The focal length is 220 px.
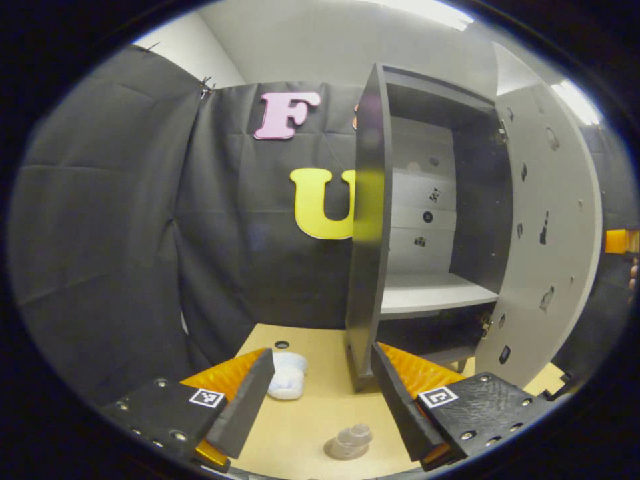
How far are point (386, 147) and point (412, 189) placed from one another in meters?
0.364

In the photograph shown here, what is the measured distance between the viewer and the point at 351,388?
1.586ft

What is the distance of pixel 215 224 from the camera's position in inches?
31.49

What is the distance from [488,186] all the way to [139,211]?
3.766ft

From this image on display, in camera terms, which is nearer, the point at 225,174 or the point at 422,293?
the point at 422,293

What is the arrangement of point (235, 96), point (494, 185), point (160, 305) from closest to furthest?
1. point (494, 185)
2. point (160, 305)
3. point (235, 96)

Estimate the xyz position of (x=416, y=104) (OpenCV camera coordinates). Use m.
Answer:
(0.286, -0.463, 0.465)

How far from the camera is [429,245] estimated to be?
686 mm

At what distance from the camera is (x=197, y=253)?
0.805 m

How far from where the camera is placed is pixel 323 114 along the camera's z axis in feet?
2.695

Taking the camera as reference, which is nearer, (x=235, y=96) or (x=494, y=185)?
(x=494, y=185)

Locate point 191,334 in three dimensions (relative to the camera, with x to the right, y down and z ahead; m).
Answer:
(-0.634, 0.523, 0.812)

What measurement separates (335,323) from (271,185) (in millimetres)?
735

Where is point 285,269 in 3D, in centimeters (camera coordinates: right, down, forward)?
(-14.0, 13.4, 85.1)

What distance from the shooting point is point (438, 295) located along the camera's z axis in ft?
1.513

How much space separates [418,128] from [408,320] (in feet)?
2.640

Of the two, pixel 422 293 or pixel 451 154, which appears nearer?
pixel 422 293

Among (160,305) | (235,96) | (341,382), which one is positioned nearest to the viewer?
(341,382)

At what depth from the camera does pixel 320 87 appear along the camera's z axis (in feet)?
2.649

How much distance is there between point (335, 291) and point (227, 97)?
1.203 m

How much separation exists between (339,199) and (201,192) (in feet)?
1.909

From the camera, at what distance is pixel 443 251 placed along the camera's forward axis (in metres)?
0.688

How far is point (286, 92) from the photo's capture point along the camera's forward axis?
0.797 metres
